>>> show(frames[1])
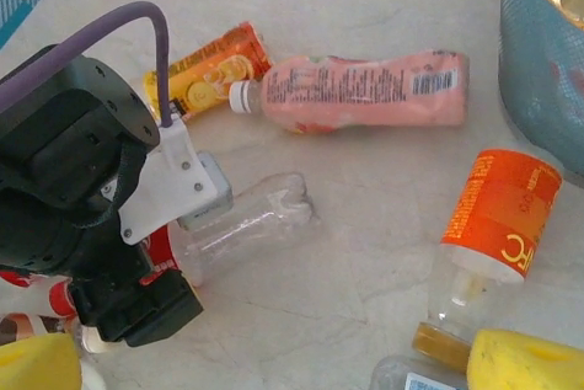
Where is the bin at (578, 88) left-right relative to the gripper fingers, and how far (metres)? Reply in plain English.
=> Best guess: 0.178 m to the right.
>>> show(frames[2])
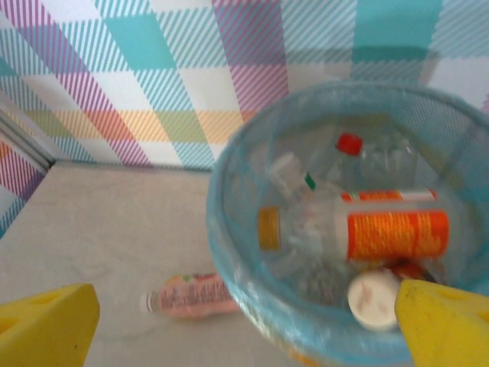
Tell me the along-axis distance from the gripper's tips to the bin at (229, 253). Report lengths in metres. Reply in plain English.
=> 0.128 m or so.
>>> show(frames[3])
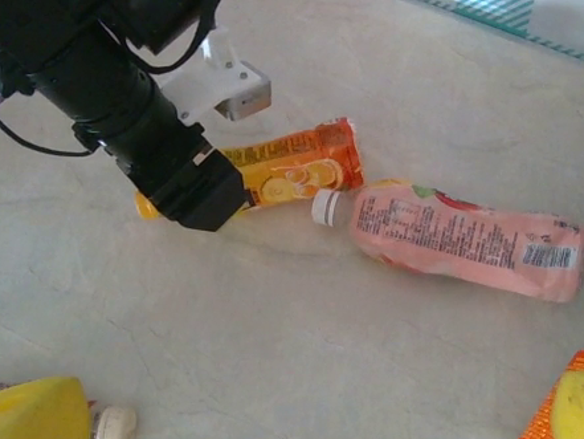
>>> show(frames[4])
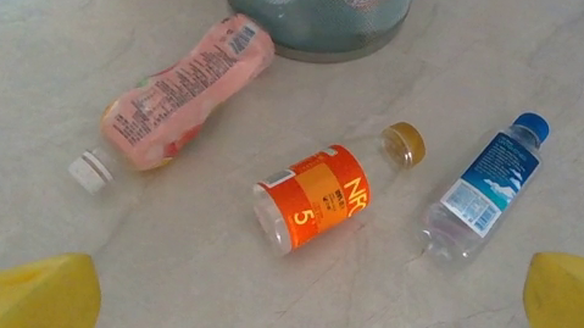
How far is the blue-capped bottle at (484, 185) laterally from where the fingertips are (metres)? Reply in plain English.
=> Something like 0.140 m to the right.
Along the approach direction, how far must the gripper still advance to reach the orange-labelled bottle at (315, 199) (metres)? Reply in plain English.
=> 0.220 m more.
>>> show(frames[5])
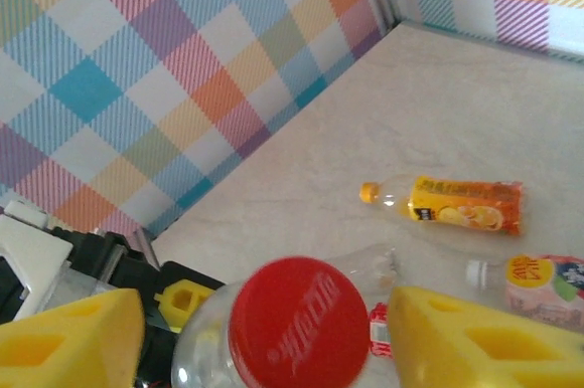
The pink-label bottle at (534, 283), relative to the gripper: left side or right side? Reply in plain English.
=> Looks like right.
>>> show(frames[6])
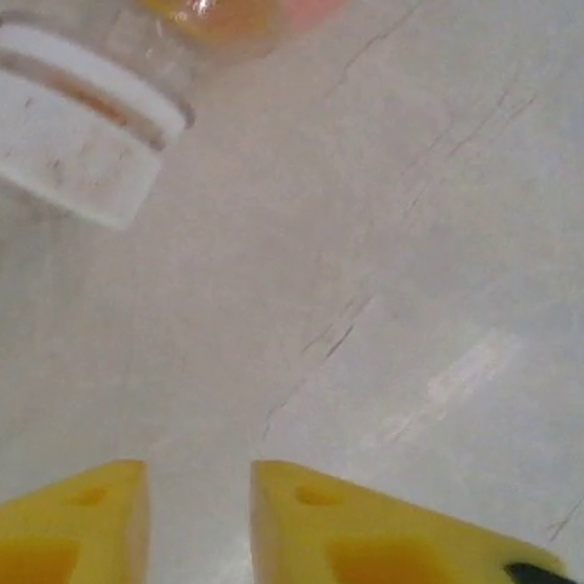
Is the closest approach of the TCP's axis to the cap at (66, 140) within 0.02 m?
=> Nope.
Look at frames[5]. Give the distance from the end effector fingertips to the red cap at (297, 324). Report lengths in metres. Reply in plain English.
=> My estimate: 0.011 m.
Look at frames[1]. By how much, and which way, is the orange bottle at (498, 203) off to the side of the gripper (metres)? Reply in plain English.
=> My estimate is 0.152 m to the right.
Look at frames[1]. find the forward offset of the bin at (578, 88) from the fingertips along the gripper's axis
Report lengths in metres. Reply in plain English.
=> Estimated 0.202 m.
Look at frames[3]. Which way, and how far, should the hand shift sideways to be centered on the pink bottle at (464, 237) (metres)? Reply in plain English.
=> Should be 0.110 m to the right.
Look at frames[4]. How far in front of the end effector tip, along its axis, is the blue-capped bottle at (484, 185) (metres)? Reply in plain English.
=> Roughly 0.240 m ahead of the tips.
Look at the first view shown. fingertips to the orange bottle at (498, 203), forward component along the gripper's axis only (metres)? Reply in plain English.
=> Looks like 0.210 m.
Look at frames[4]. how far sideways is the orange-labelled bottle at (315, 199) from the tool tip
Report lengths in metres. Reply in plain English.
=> 0.005 m to the right or so.
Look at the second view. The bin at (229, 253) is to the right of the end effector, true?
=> Nope.
